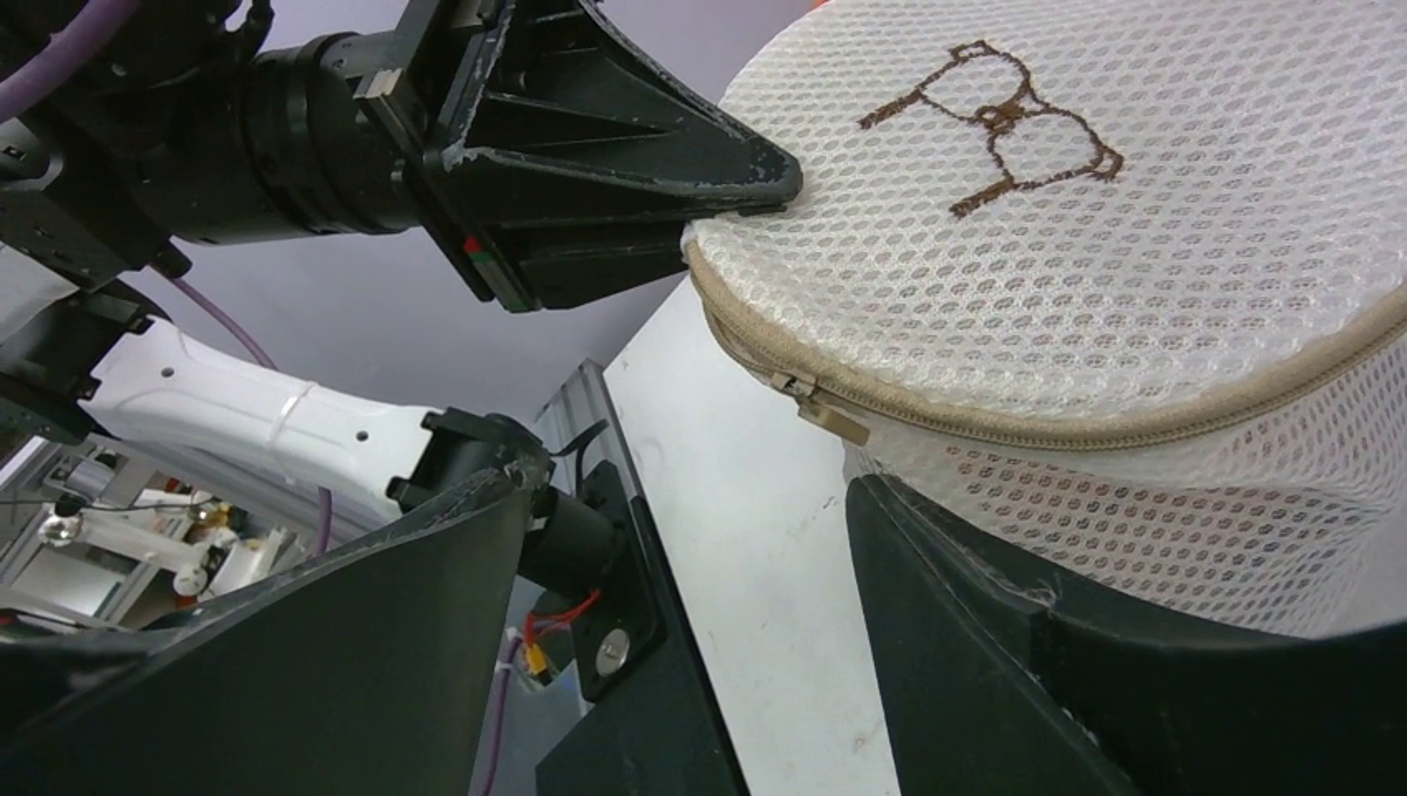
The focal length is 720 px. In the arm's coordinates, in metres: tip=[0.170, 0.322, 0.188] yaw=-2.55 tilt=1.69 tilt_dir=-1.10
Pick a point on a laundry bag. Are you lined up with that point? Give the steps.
Laundry bag: at (1067, 294)
Spot straight below the gripper: (1085, 755)
Offset right in the picture ≈ 0.079 m (as if seen from straight overhead; perspective puts the point's pixel left of the landing spot)
Offset up in the picture ≈ 0.011 m
Picture right, in the arm's axes = (cos(yaw), sin(yaw)) = (cos(-2.55), sin(-2.55)) = (-0.830, -0.558)
Picture up, in the arm's axes = (-sin(yaw), cos(yaw)) = (0.558, -0.830)
Move = offset right × picture right + offset up × picture up = 0.079 × (-0.830, -0.558) + 0.011 × (0.558, -0.830) = (-0.059, -0.053) m
New position = tip + move = (0.170, 0.322) + (-0.059, -0.053) = (0.111, 0.269) m
Distance to move = √((-0.059)² + (-0.053)²) = 0.079 m
Lined up (within 0.02 m)? 0.079 ≥ 0.02, so no
